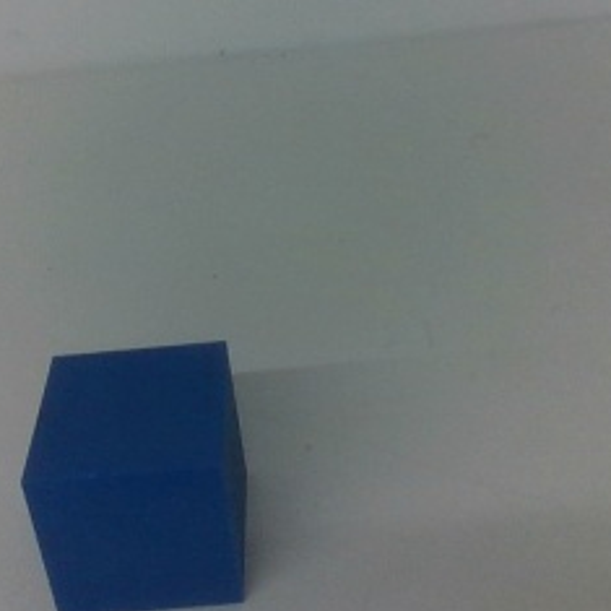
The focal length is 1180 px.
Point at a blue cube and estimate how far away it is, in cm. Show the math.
Location: (139, 477)
Endpoints: (122, 352), (146, 608)
Size in the image = sqrt((146 - 122)^2 + (608 - 352)^2) = 257 px
Physical size: about 6.7 cm
Depth = focal length * physical size / size in the image = 1180 * 6.7 / 257 = 30.8 cm
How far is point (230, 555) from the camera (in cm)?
30.3
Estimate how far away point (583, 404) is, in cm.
36.7
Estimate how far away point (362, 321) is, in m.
0.416
